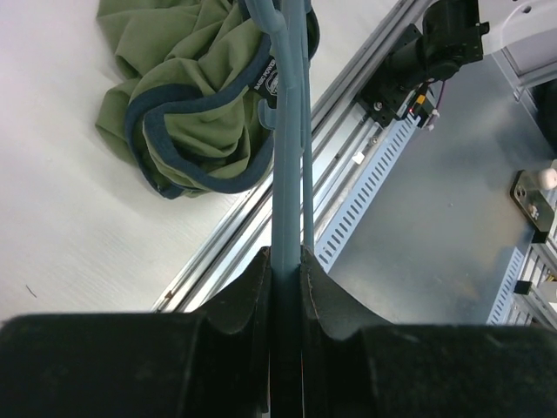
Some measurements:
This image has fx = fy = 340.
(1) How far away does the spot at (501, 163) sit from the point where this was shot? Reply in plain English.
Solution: Judging by eye, the spot at (501, 163) is 0.684 m from the camera.
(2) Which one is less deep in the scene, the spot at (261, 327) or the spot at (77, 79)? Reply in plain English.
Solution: In the comparison between the spot at (261, 327) and the spot at (77, 79), the closer to the camera is the spot at (261, 327).
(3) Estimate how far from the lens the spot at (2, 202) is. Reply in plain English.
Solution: The spot at (2, 202) sits 0.297 m from the camera.
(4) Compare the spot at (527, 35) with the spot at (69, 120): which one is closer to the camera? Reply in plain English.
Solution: Between the spot at (527, 35) and the spot at (69, 120), the one closer to the camera is the spot at (69, 120).
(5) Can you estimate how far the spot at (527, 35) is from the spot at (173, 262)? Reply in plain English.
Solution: The actual distance between the spot at (173, 262) and the spot at (527, 35) is close to 0.488 m.
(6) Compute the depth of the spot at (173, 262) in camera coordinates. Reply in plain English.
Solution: The spot at (173, 262) appears at a camera distance of 0.365 m.
